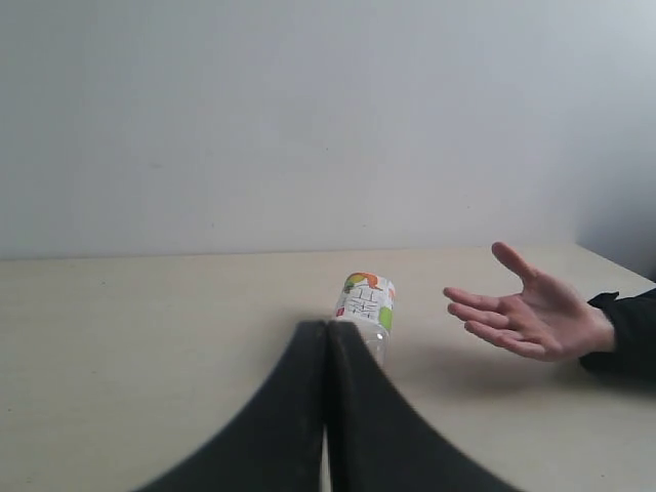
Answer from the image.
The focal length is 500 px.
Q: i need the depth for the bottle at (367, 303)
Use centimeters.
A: 51.9
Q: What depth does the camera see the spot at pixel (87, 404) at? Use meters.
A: 0.407
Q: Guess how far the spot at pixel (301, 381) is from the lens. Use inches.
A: 3.4
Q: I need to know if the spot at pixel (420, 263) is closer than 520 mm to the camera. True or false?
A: False.
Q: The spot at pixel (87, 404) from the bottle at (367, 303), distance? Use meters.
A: 0.266
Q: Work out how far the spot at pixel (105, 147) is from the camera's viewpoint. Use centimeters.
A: 58.6
